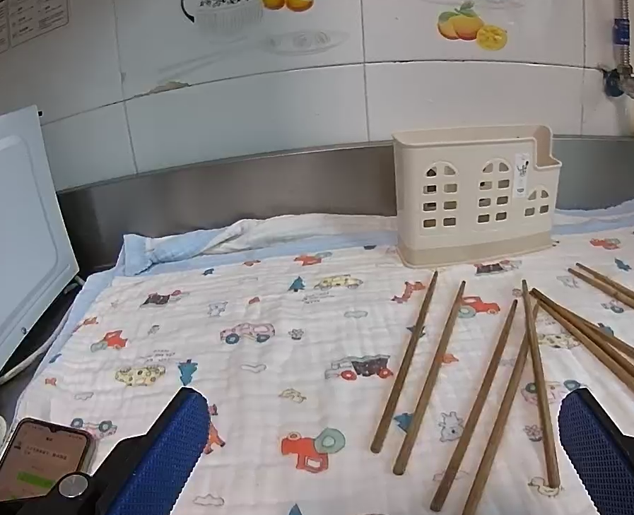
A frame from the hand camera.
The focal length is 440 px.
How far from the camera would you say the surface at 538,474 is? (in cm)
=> About 22.0cm.
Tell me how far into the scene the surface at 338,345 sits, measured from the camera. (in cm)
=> About 37.0cm.
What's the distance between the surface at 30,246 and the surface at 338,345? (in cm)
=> About 39.0cm.
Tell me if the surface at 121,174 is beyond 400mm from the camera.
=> Yes.
